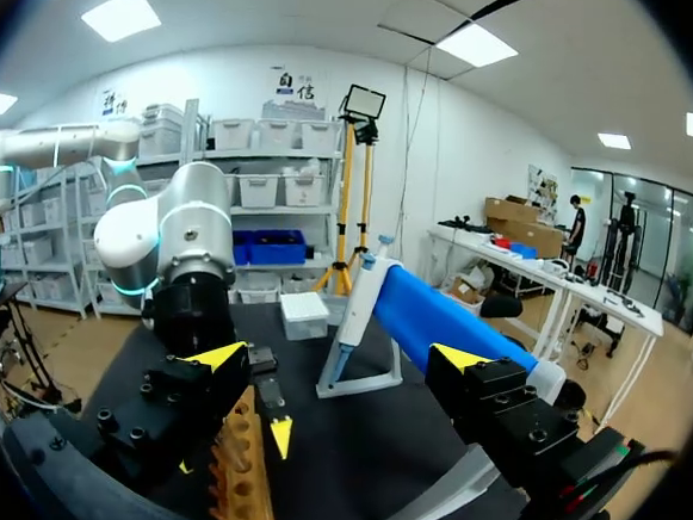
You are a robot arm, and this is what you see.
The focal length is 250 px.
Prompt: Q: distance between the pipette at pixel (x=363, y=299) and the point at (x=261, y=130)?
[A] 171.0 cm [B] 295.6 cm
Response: [A] 171.0 cm

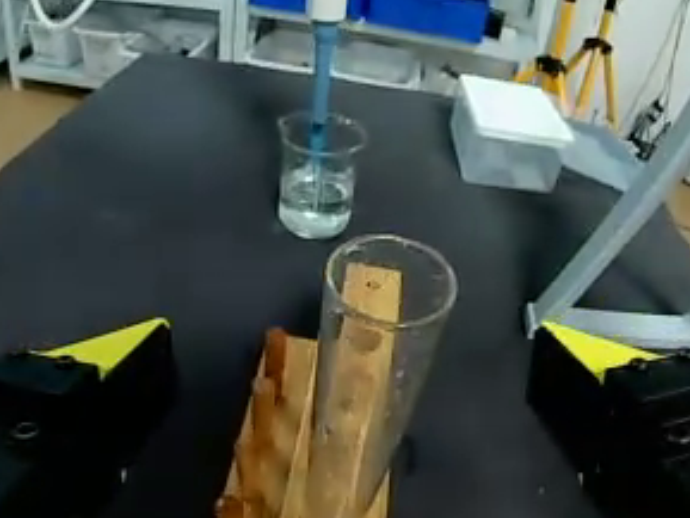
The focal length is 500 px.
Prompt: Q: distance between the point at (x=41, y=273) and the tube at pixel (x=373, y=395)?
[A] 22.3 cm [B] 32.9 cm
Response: [B] 32.9 cm

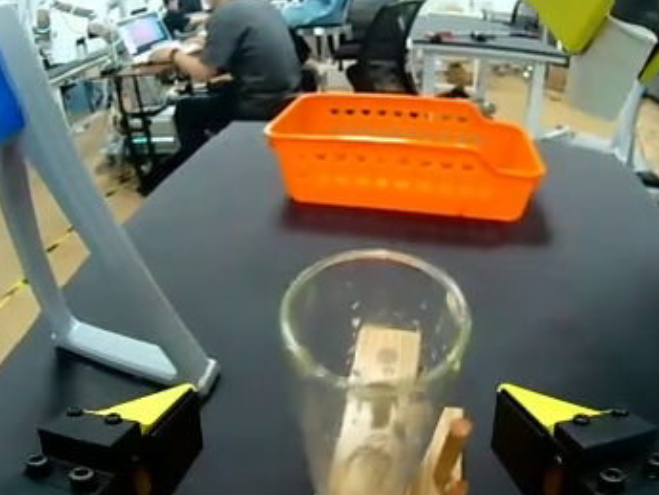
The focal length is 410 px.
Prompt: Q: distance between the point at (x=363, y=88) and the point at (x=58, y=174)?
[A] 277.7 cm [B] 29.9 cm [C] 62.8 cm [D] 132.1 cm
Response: [D] 132.1 cm

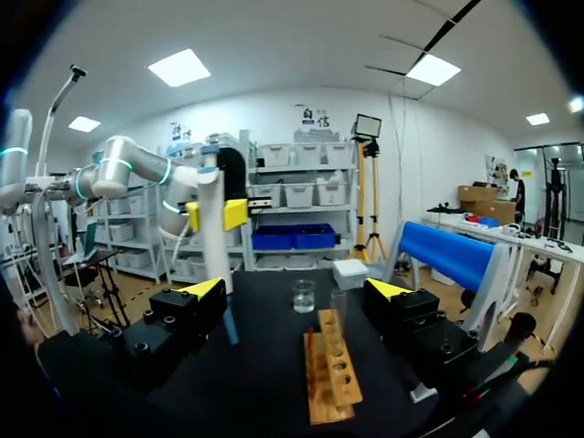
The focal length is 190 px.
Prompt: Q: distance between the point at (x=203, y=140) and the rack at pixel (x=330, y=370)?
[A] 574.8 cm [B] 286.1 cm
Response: [B] 286.1 cm

